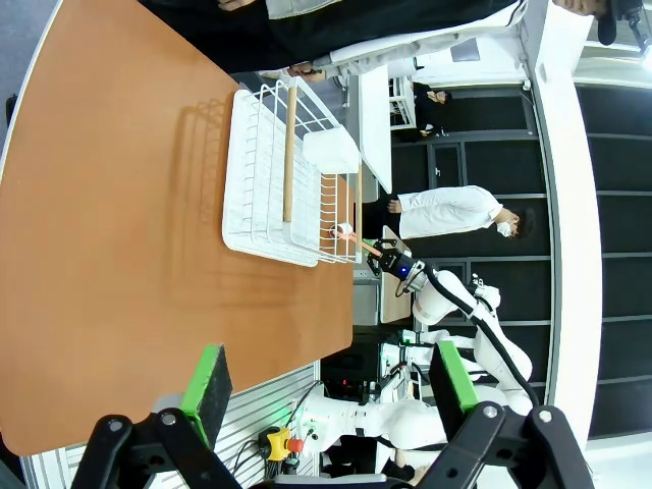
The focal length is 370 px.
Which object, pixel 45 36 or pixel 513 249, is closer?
pixel 45 36

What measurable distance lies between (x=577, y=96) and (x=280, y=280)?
13.620 ft

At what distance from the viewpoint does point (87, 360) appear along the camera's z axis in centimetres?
35.8

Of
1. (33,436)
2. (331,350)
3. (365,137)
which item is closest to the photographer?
(33,436)

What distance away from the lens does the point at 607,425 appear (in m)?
2.71

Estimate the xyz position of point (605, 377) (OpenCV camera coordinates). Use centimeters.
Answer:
(283.4, 129.0, 281.2)

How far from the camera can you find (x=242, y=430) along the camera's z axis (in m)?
0.81

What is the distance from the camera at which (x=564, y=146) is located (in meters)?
3.12

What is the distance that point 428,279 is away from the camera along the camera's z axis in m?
1.00

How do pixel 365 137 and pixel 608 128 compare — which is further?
pixel 608 128

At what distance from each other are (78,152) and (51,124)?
2.00 inches

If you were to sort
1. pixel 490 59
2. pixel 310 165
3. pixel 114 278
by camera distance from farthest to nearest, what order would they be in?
pixel 490 59
pixel 310 165
pixel 114 278

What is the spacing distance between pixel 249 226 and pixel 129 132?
320 mm

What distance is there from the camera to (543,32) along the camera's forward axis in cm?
257.4

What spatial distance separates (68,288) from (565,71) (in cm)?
451.7

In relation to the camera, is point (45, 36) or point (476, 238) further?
point (476, 238)

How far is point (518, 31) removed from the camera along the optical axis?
3.39 meters

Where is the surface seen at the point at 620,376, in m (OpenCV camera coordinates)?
(3.008, 1.289, 2.737)

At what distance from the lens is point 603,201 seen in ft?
9.89

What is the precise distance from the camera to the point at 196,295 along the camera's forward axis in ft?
1.83

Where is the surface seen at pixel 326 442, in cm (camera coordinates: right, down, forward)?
(0.2, 62.6, 109.1)

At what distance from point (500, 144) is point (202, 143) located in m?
3.84

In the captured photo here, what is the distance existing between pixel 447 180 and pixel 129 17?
3823 millimetres
